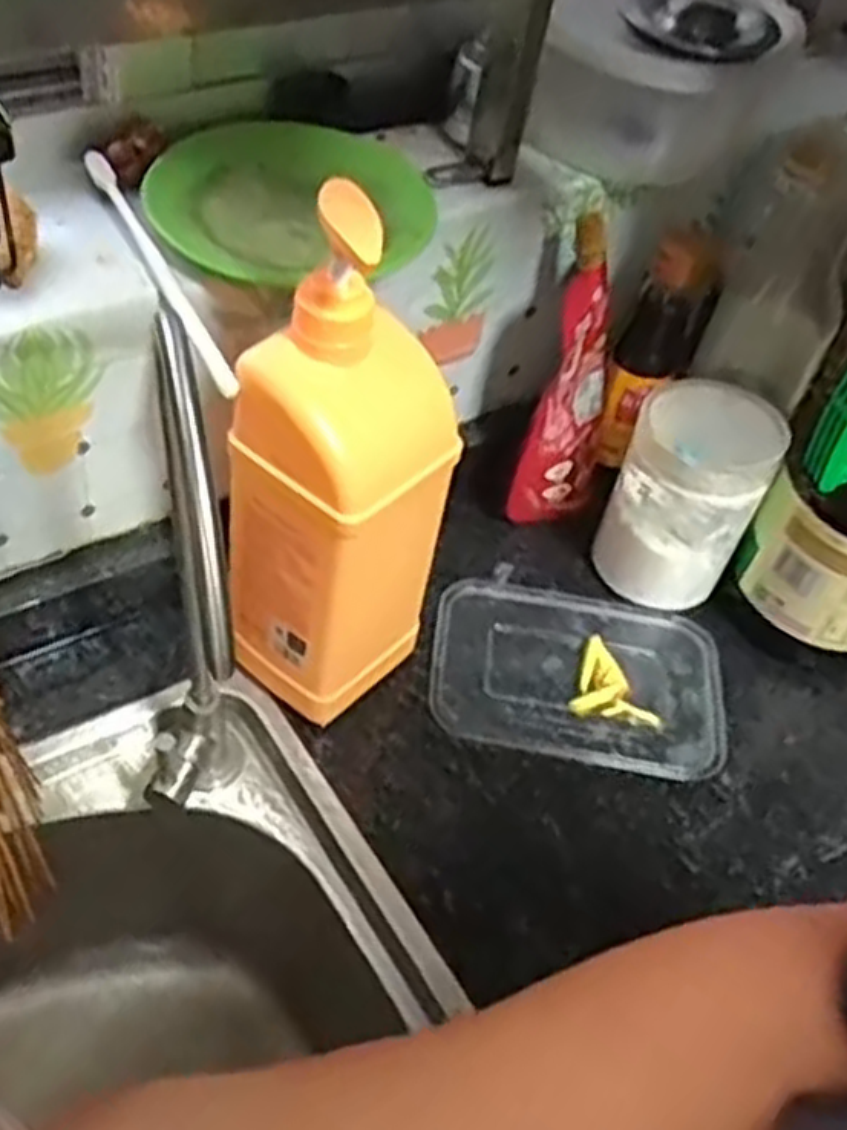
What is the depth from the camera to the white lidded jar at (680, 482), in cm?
66.6
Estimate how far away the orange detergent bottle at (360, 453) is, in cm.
53.7
